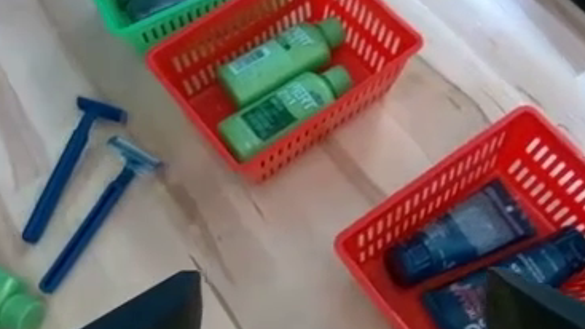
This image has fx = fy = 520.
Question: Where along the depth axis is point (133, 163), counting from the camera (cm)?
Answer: 37.3 cm

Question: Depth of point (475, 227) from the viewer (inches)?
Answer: 12.8 in

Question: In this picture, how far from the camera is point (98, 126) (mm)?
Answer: 396 mm

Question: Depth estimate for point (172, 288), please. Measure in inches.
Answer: 3.7 in

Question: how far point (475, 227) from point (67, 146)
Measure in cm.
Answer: 28.4 cm

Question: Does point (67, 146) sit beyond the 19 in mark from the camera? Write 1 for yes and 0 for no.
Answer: 0

